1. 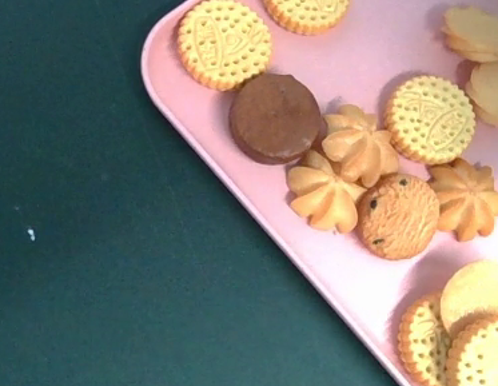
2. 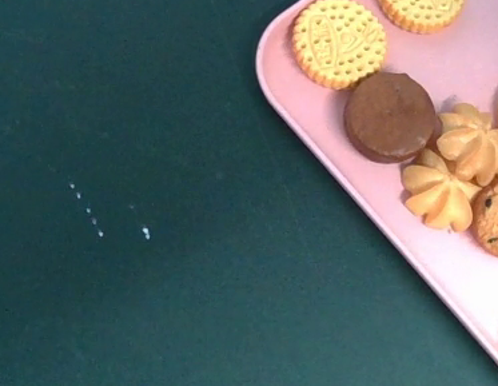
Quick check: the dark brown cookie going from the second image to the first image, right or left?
Left
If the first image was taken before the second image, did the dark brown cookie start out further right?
No
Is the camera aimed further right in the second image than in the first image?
No
